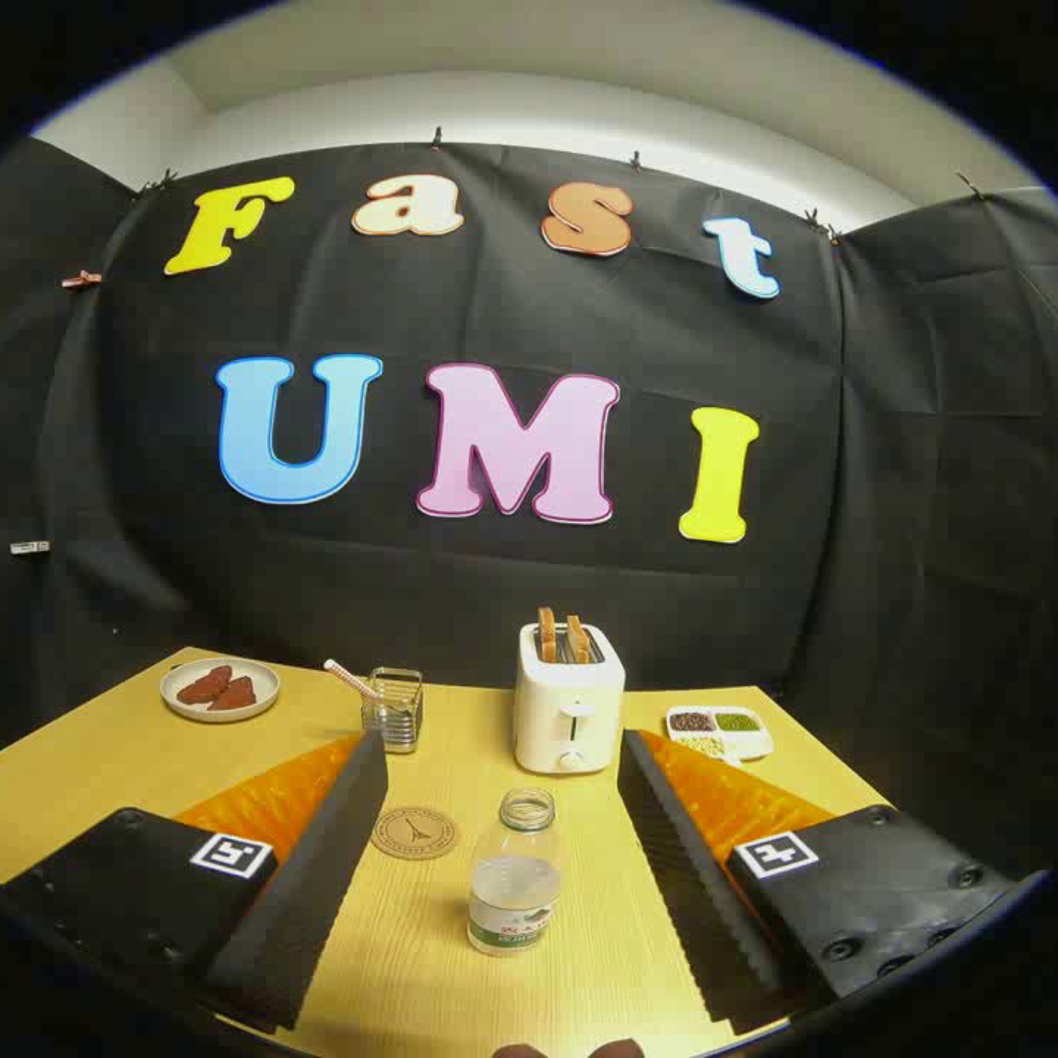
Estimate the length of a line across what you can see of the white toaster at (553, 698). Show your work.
Real size ≈ 12.2 cm
Opposite edges: (514, 696), (620, 702)
Apparent size = √((620 - 514)² + (702 - 696)²) = 106 px
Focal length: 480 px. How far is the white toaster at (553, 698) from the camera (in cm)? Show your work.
Depth = focal length × real size / apparent size = 480 × 12.2 / 106 = 55.2 cm
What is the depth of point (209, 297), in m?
0.707
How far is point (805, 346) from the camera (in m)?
0.847
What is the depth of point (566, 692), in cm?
50.7
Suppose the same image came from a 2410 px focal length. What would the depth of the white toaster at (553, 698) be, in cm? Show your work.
Depth = focal length × real size / apparent size = 2410 × 12.2 / 106 = 277.4 cm
